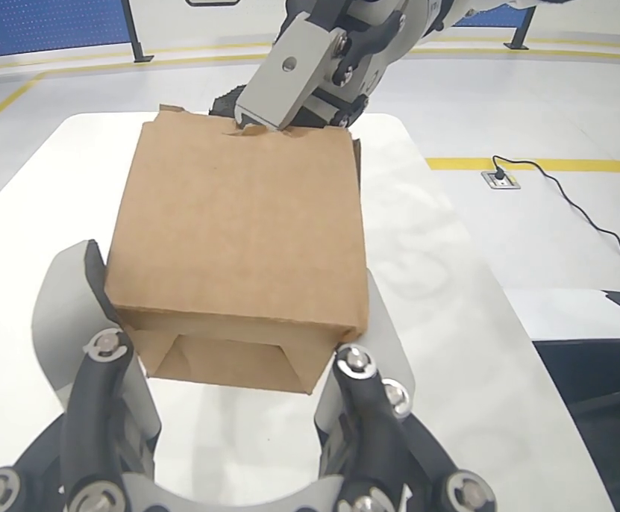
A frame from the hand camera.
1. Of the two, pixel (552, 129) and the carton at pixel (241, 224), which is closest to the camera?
I'd say the carton at pixel (241, 224).
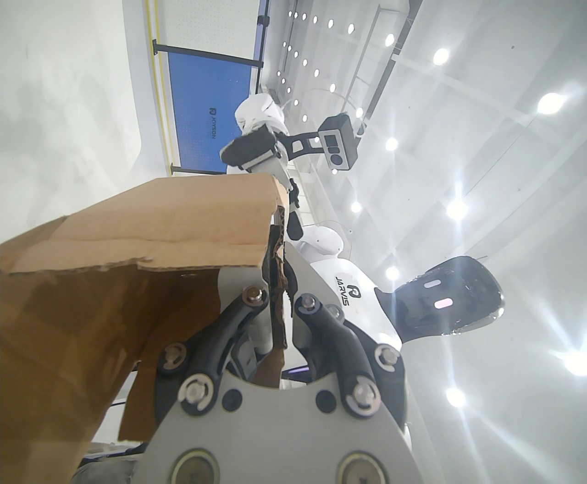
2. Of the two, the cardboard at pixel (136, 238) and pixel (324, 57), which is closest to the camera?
I'd say the cardboard at pixel (136, 238).
